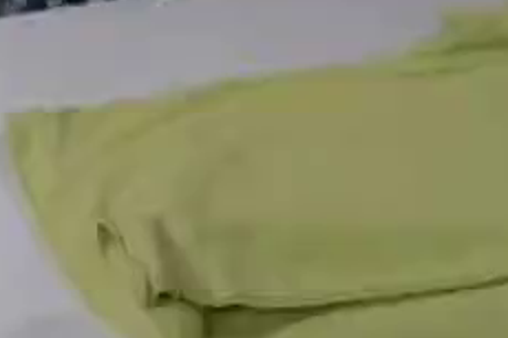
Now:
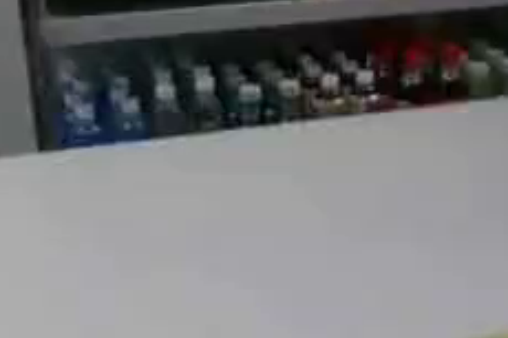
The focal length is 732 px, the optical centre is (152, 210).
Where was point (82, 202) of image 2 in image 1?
out of view
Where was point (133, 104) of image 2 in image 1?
hidden
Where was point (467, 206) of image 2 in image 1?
[266, 40]
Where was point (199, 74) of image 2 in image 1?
out of view
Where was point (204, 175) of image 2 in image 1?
[69, 33]
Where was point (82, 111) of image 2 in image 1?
hidden
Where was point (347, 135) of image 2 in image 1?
out of view
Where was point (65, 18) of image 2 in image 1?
out of view
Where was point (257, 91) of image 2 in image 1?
out of view
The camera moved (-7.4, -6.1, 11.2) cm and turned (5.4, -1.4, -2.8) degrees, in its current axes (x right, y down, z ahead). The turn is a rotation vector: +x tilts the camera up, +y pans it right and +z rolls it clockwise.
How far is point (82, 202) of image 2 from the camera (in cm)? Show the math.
In image 1: out of view, so can't triangulate
Depth by eye ≈ 41.6 cm
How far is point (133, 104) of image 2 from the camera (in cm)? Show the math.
In image 1: hidden, so can't triangulate
Depth by eye ≈ 124.9 cm
